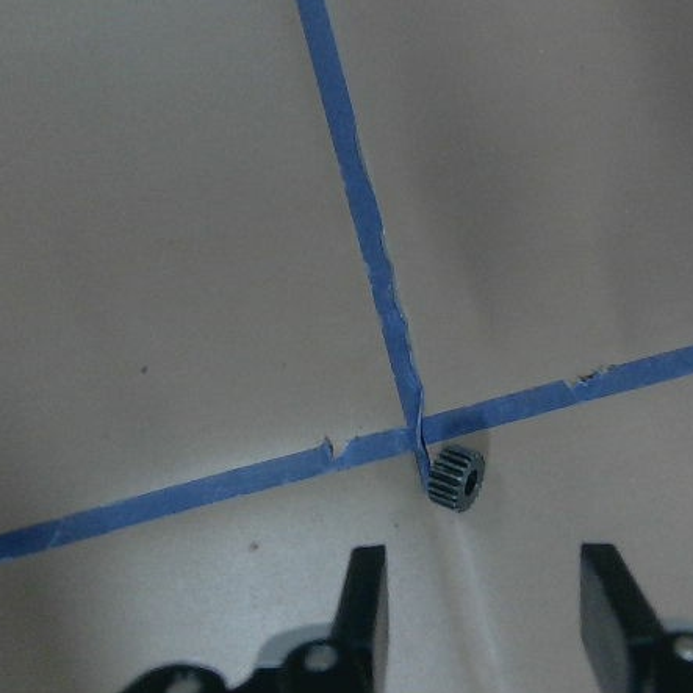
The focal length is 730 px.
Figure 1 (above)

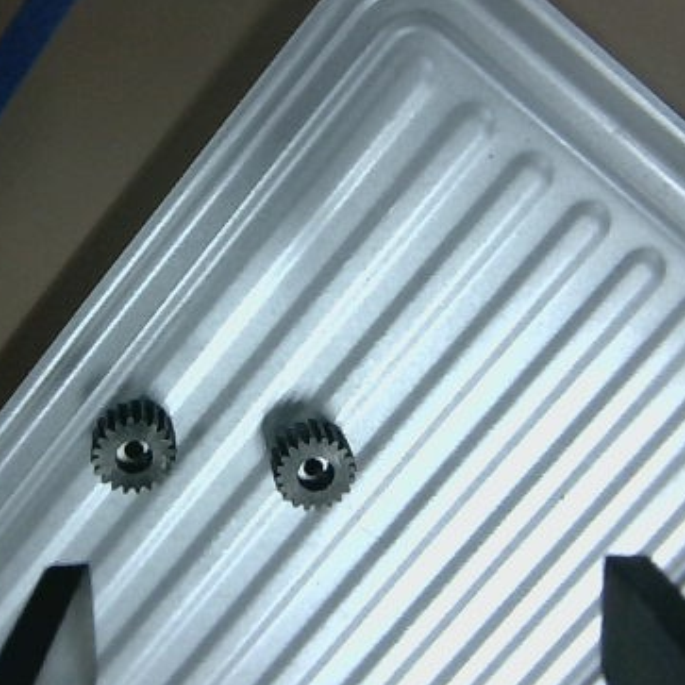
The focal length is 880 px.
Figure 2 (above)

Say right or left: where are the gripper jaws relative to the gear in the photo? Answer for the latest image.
Right.
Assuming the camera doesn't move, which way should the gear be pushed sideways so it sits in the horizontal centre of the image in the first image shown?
Left.
